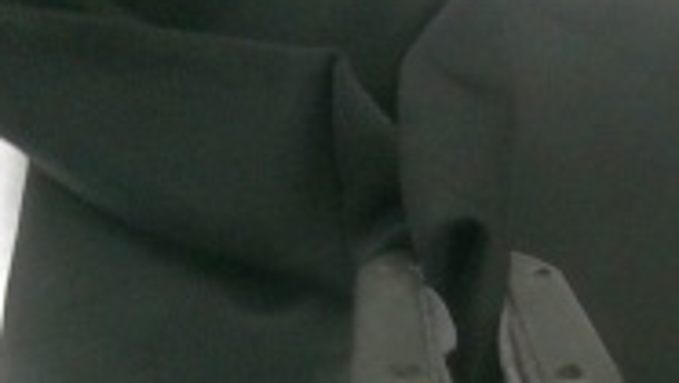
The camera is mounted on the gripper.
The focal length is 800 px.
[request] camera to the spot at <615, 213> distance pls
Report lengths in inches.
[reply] Close to 7.1 in.
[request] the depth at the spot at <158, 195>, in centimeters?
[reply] That's 16.3 cm.
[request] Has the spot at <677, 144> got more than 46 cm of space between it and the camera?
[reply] no
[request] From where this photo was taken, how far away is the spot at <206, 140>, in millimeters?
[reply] I'd say 168 mm.
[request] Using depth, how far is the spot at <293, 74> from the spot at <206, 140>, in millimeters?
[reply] Around 23 mm, point to point.
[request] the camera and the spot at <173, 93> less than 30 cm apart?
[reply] yes
